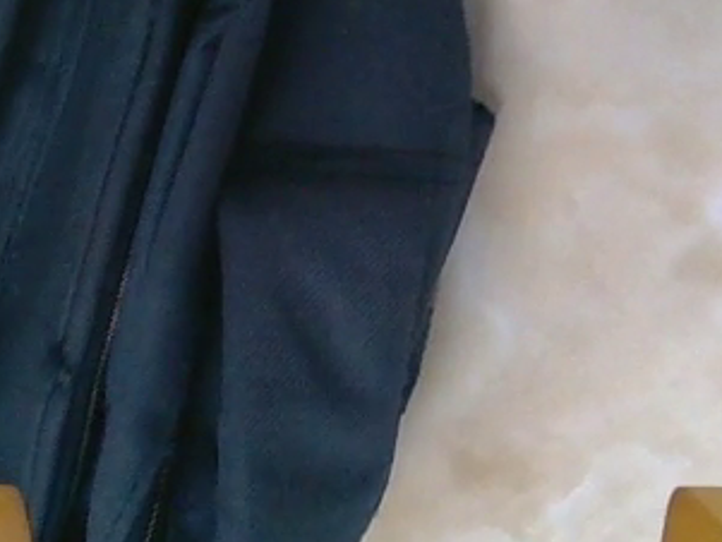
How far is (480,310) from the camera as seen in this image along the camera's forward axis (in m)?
0.213

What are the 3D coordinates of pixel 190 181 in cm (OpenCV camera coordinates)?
(-3.0, -1.6, 16.6)

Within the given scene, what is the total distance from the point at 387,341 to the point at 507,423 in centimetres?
5.1

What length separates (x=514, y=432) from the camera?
215 mm

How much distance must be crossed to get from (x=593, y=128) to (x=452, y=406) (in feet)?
0.233

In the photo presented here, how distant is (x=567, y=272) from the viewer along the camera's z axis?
20.3 centimetres

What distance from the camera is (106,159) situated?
6.83 inches

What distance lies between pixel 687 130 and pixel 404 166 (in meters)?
0.057

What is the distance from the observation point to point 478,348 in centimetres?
21.5

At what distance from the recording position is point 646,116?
7.49 inches

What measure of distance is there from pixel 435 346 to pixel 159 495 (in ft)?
0.242

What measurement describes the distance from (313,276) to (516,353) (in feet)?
0.200

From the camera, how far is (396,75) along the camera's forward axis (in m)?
0.183

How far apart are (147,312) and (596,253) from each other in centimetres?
9.3

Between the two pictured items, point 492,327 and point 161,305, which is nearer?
point 161,305

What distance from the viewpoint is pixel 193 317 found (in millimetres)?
170

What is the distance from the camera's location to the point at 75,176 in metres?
0.176

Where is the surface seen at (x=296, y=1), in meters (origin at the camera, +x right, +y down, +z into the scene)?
(-0.012, -0.052, 0.177)

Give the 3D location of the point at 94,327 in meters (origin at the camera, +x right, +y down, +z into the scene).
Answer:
(-0.050, 0.010, 0.179)
